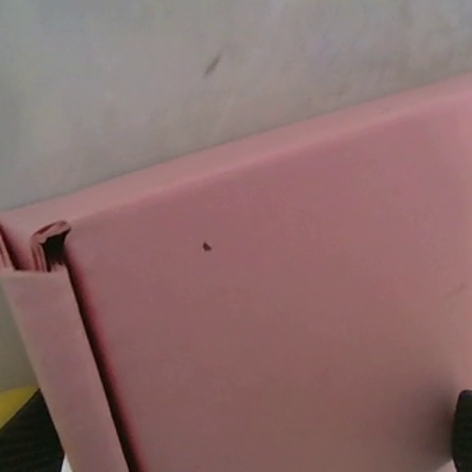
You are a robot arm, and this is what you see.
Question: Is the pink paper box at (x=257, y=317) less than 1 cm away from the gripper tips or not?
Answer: no

